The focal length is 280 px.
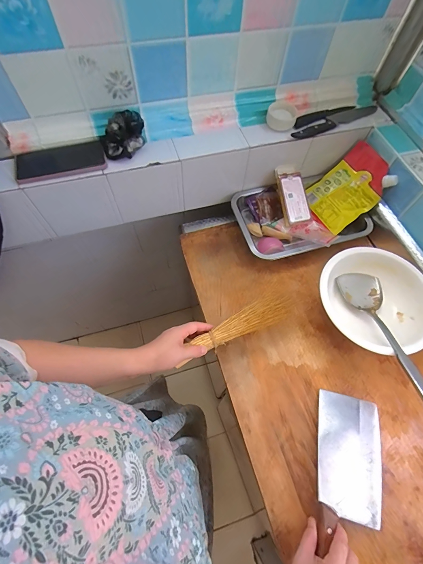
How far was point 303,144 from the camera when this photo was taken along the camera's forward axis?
0.616m

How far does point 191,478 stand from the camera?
44.0cm

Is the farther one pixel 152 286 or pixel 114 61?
pixel 152 286

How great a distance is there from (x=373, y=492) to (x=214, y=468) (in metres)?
0.844

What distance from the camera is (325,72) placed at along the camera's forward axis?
0.621 metres

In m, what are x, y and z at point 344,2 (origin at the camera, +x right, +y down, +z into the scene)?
(0.242, -0.510, 0.511)

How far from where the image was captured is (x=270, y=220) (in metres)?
0.680

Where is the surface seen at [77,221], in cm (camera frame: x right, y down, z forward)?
(-29.7, -13.4, 62.1)

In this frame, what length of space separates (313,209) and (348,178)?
4.22 inches

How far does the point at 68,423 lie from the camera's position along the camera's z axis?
264mm

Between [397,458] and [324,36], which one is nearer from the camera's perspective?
[397,458]

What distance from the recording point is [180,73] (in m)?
0.534

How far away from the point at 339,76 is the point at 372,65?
0.070 metres

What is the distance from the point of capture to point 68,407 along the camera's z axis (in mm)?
282

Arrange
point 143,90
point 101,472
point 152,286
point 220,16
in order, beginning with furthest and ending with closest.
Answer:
1. point 152,286
2. point 143,90
3. point 220,16
4. point 101,472

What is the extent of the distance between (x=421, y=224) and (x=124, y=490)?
67.5cm

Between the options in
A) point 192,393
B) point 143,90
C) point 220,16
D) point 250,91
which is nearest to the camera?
point 220,16

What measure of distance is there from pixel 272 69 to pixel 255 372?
61.6 centimetres

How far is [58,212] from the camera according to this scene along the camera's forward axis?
58.4 centimetres

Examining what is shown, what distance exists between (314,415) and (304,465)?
0.083 metres

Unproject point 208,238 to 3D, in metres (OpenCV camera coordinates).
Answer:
(-0.007, -0.106, 0.675)

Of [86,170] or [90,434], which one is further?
[86,170]

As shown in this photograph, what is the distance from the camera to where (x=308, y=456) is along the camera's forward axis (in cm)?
48.1
